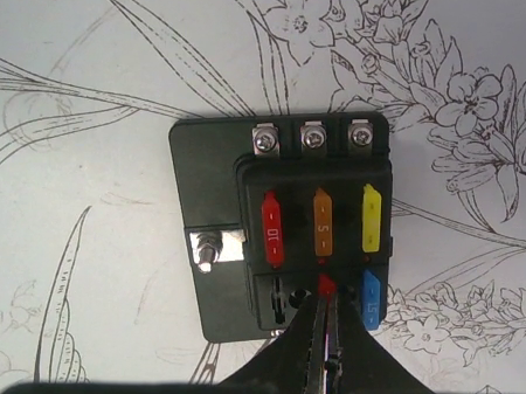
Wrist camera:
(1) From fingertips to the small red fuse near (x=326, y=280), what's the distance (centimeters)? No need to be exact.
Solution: 1 cm
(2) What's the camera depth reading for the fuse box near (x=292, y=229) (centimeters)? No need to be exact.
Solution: 14 cm
